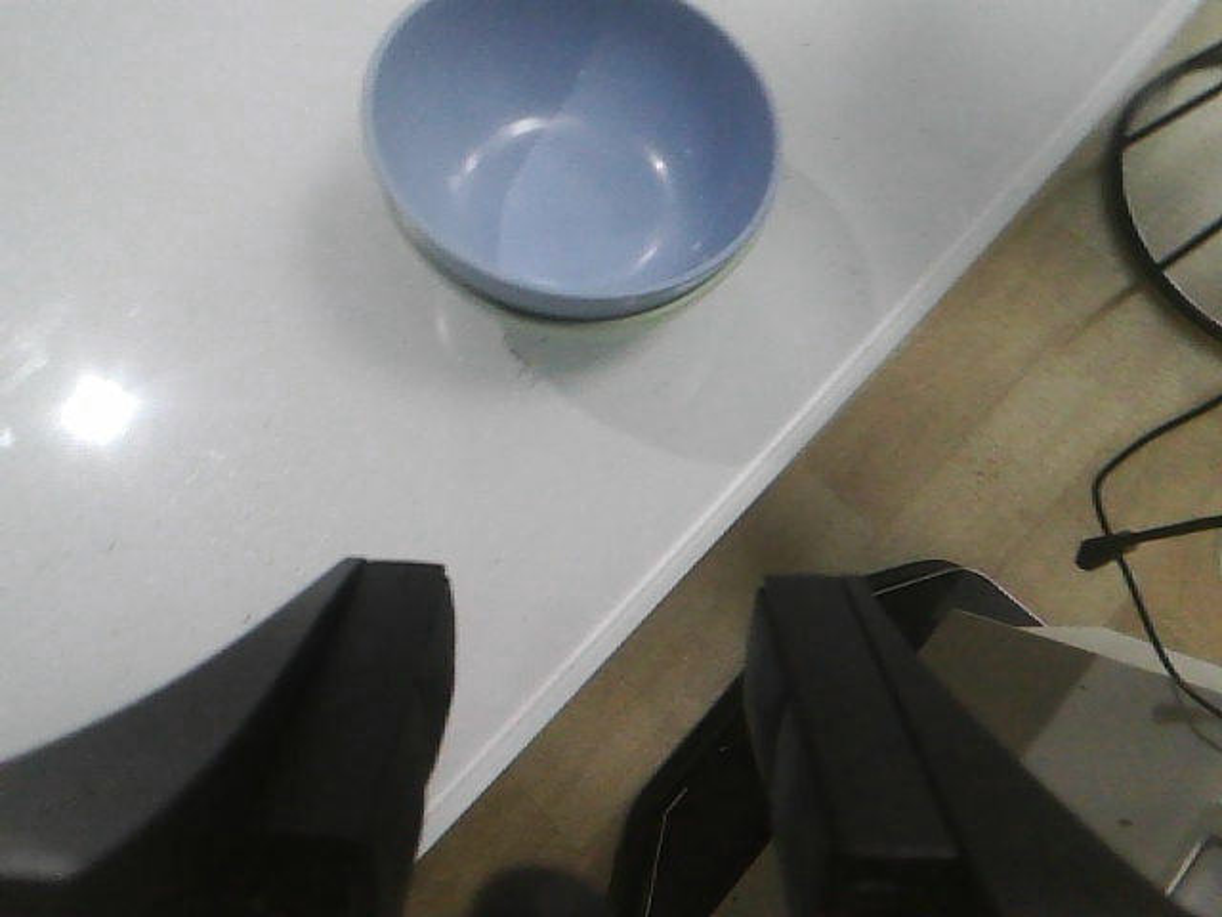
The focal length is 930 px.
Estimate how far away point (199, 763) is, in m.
0.07
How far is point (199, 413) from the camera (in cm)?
34.1
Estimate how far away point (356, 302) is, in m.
0.36
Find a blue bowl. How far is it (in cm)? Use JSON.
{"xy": [575, 151], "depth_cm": 36.5}
